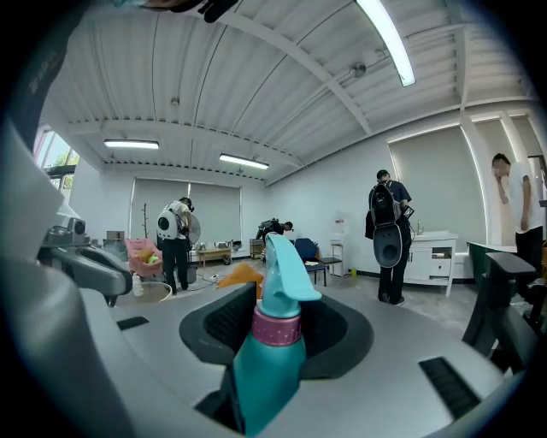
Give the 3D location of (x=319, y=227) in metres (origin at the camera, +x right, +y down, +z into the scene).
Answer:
(1.112, 0.202, 3.151)

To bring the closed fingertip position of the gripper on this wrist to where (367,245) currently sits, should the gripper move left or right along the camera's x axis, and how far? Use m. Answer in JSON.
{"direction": "right", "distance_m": 1.810}

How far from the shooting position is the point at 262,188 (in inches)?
193.65

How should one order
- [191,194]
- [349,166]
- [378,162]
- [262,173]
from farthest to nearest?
[262,173] → [191,194] → [349,166] → [378,162]

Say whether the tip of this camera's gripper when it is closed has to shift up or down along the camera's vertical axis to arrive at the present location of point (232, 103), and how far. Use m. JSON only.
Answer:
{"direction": "up", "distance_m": 1.846}

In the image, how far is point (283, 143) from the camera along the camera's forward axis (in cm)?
270.5

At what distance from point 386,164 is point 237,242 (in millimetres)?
4588

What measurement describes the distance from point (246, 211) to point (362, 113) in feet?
13.81

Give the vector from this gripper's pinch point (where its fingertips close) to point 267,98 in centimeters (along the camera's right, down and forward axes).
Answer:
(-10.1, -185.8, 141.3)

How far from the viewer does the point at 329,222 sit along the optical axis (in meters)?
2.91

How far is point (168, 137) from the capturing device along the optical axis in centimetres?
198.5

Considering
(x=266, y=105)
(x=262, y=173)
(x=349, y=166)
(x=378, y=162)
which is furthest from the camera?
(x=262, y=173)

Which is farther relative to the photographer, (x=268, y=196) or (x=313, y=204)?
(x=268, y=196)

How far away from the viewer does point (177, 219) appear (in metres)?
1.71

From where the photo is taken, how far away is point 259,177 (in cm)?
470.6

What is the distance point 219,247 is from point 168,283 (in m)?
2.33

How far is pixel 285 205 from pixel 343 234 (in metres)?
2.23

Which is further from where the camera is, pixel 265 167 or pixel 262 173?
pixel 262 173

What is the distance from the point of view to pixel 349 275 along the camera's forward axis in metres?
2.30

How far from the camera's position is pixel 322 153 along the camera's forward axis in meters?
2.84

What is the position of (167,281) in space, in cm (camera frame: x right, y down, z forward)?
(-172.1, 99.5, 160.2)

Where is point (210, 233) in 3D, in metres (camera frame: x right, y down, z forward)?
(-2.111, 0.459, 3.956)

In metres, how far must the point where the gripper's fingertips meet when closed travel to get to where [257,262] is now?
3.96

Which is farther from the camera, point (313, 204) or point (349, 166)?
point (313, 204)

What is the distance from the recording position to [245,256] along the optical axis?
14.589ft

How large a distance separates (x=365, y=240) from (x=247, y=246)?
11.917 feet

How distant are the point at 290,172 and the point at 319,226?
1.87 meters
